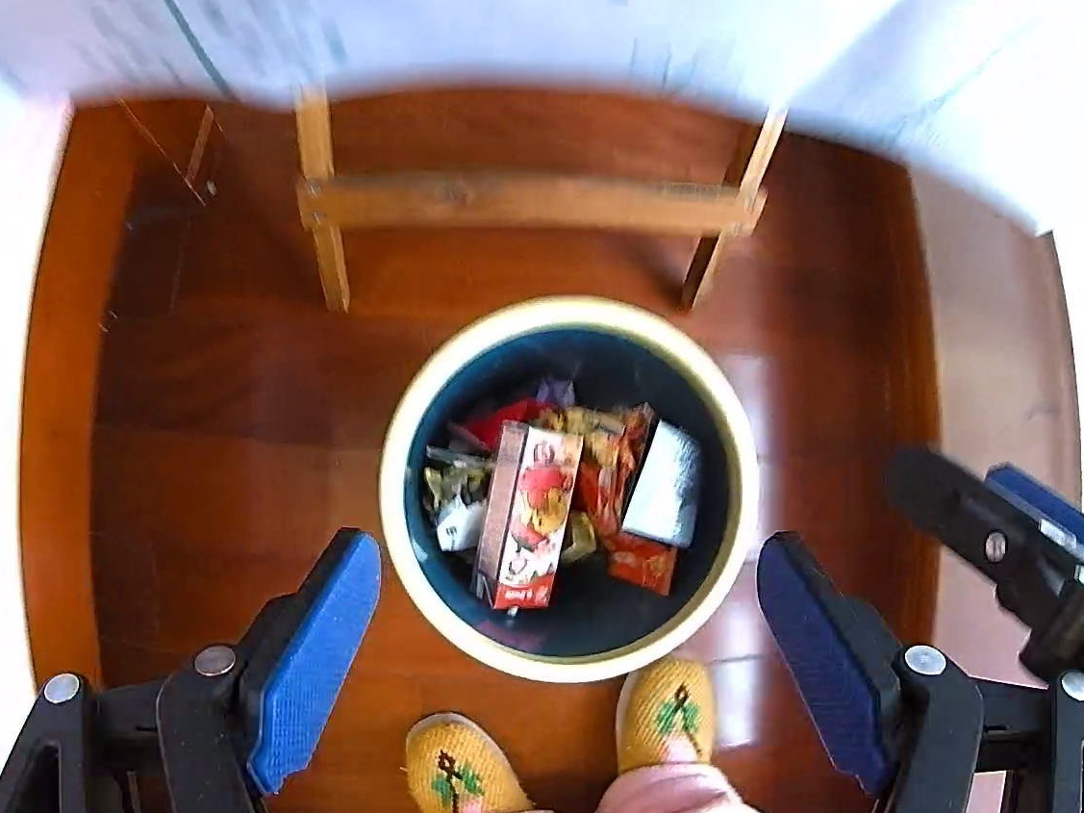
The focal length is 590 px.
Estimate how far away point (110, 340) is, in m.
0.51
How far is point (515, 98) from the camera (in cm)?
65.4
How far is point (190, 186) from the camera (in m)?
0.50
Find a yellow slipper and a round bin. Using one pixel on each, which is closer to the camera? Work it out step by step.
Yellow slipper: pixel (459, 774), depth ~ 48.7 cm
Round bin: pixel (603, 626), depth ~ 42.8 cm
Compare the depths: 42.8 < 48.7
Closer to the camera: round bin
